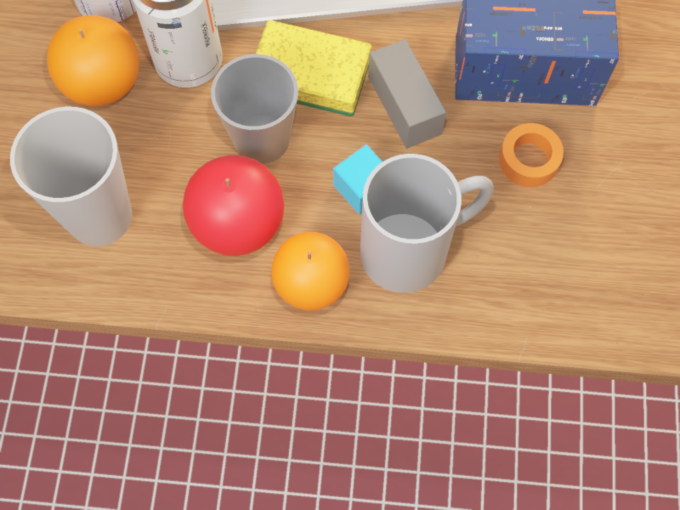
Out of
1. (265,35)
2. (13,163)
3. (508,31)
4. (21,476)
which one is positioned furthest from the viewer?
(21,476)

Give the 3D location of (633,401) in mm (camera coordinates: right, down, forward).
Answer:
(481, 240, 1597)

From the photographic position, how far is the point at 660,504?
153.8 cm

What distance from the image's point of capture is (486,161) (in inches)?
32.41

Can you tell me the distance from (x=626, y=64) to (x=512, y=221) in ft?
0.611

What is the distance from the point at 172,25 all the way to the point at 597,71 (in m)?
0.341

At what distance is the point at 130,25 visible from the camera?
2.861 ft

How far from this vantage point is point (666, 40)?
86.7 cm

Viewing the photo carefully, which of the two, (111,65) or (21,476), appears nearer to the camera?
(111,65)

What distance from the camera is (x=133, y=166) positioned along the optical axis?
32.34 inches

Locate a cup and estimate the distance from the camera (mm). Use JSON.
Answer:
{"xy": [70, 168], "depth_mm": 774}

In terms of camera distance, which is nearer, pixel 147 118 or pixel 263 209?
pixel 263 209

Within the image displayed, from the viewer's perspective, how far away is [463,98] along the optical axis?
84.1 cm

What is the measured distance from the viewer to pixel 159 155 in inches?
32.49

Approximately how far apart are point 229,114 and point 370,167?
125 mm

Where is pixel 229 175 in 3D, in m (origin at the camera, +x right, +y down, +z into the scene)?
(-0.084, -0.060, 0.738)

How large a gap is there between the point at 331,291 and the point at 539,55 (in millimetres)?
251

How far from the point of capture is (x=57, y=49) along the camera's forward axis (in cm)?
78.9
